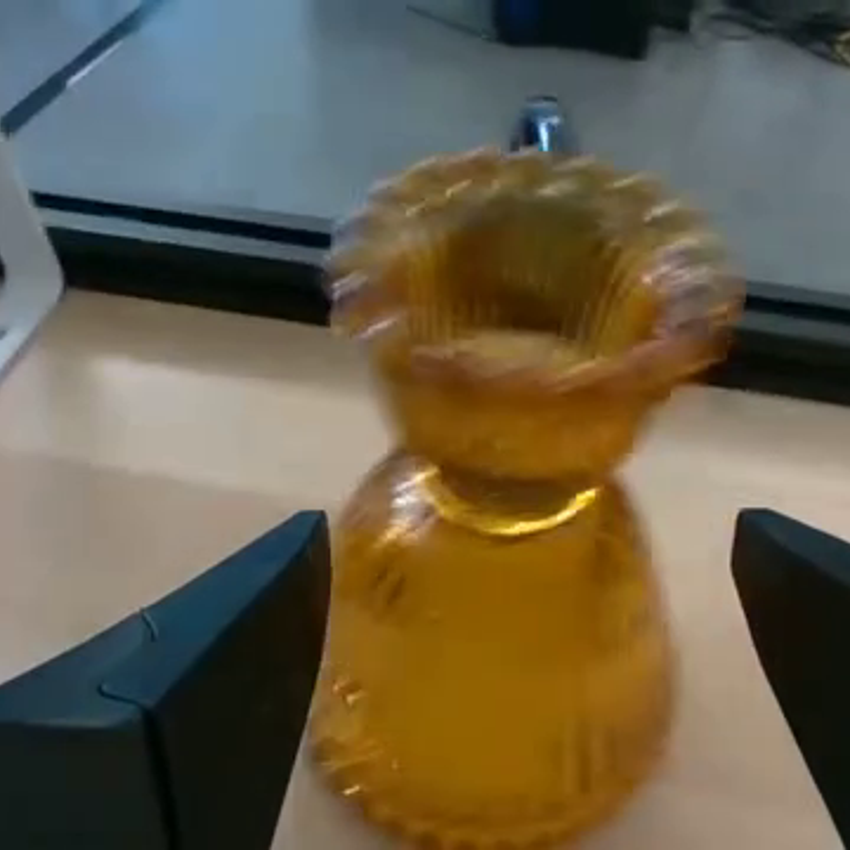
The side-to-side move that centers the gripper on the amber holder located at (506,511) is 0.7 centimetres to the left.
